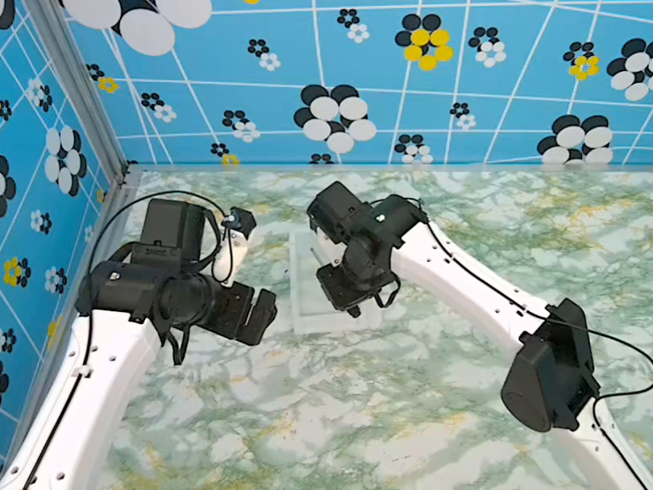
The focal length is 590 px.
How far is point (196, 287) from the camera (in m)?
0.635
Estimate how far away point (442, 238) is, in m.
0.672
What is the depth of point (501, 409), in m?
0.902
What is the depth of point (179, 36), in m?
1.048
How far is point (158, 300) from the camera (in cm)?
52.9
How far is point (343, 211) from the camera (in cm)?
75.2
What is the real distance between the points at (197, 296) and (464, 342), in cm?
50.0
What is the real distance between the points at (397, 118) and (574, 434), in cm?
72.0
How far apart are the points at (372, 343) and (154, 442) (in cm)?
36.0
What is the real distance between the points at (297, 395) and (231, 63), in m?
0.602
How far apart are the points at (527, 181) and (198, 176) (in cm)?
67.3
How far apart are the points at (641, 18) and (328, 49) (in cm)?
53.6
